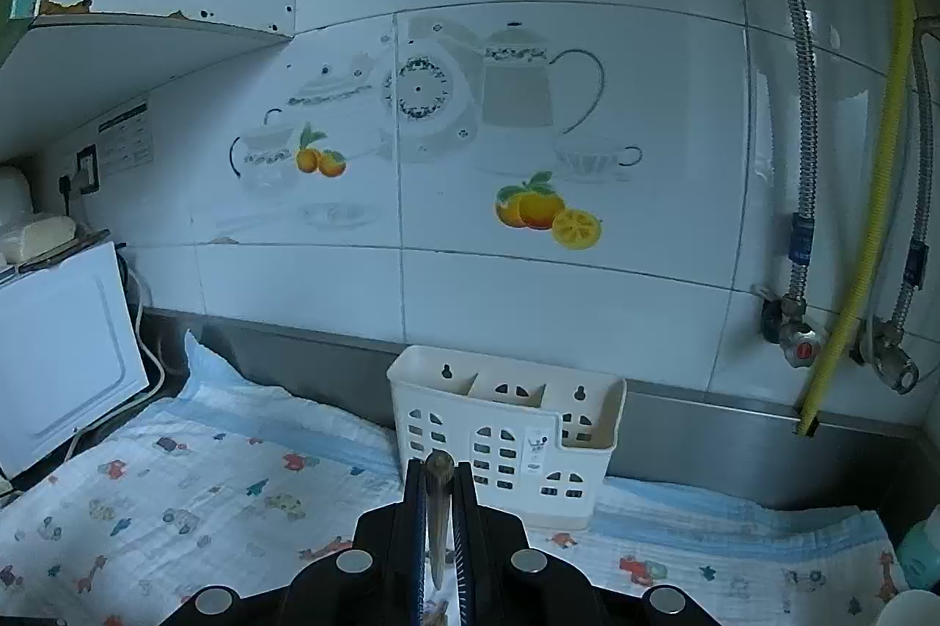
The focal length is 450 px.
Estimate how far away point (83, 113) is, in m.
0.473
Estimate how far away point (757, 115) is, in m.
0.270
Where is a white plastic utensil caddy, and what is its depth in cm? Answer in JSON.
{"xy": [534, 430], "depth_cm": 33.8}
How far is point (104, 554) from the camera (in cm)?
33.6
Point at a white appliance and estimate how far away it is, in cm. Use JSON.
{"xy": [73, 341], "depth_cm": 48.1}
